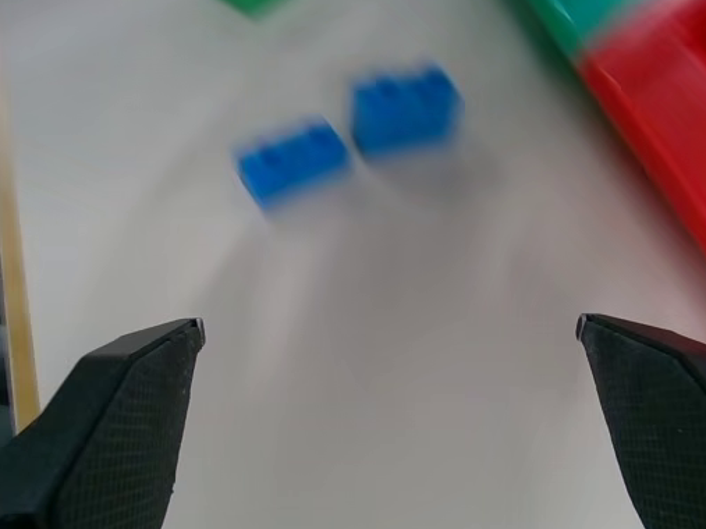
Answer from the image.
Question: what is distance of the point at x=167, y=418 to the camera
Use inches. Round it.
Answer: roughly 3 inches

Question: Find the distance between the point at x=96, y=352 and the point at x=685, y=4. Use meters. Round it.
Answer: roughly 0.20 meters

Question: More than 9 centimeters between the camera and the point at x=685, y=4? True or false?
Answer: true

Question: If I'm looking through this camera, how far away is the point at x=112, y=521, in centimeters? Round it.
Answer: roughly 7 centimeters

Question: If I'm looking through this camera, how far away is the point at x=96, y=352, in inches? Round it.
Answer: roughly 3 inches

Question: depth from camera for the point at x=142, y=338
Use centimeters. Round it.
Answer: roughly 9 centimeters

